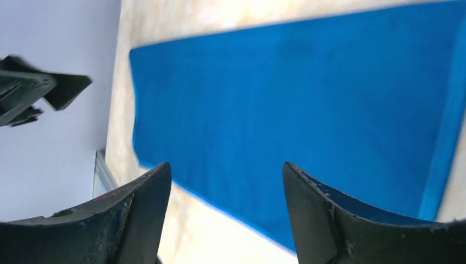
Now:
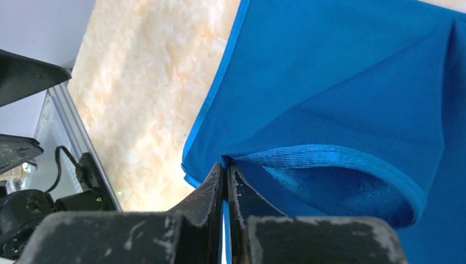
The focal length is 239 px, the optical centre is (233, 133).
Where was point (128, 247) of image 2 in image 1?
on the gripper
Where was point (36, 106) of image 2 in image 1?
[89, 183]
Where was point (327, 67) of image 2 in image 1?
[207, 93]
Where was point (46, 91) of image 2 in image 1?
[94, 170]
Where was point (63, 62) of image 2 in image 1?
[101, 147]
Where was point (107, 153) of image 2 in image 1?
hidden
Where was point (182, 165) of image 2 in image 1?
hidden
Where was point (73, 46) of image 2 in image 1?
[105, 133]
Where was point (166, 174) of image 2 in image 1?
hidden
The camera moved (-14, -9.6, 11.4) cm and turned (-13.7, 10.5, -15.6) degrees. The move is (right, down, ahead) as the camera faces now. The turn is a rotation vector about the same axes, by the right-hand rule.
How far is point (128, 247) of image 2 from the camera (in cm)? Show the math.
In image 1: it moves with the camera, so can't triangulate
Depth: about 3.1 cm
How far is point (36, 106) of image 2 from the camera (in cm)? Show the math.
In image 1: (89, 183)
Lens distortion: small
Without the rotation = (89, 183) rotated by (13.7, -10.5, 15.6) degrees = (20, 76)
Shift in y = 76 - 106 = -30 px
Pixels from centre = 76 - 133 = -57 px
Depth = (focal length * move down - pixels from centre * move ahead) / shift = (239 * (-9.6) - (-57) * 11.4) / (-30) = (-2294.4 - (-649.8)) / (-30) = -1644.6 / (-30) = 54.8 cm
